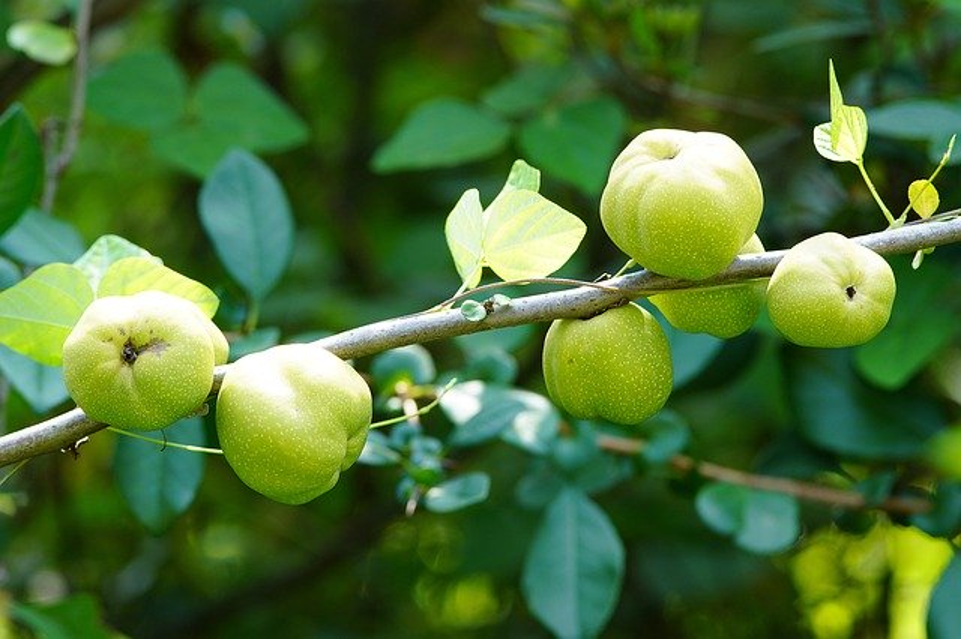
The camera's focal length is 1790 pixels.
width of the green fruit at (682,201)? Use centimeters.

The green fruit at (682,201) is approximately 4.5 cm in width.

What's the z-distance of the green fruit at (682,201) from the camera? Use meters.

From where the picture was taken, the green fruit at (682,201) is about 0.490 m away.

